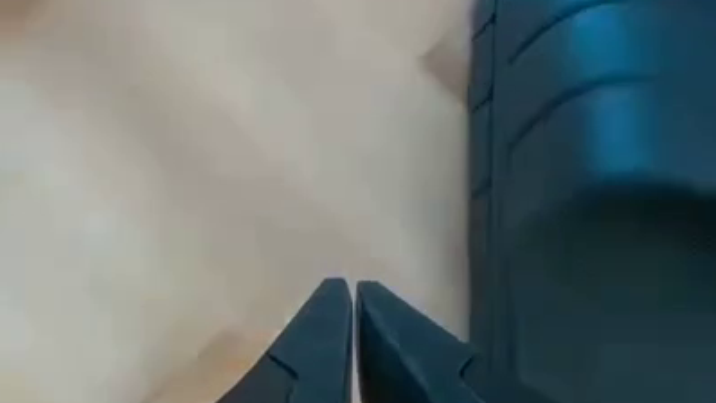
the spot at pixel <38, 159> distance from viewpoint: 6 inches.
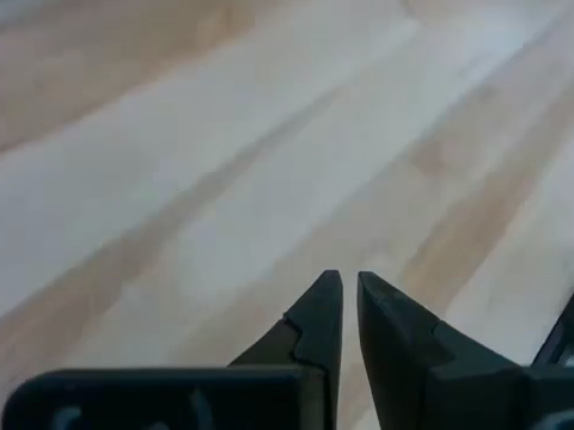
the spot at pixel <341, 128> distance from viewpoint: 7 inches.
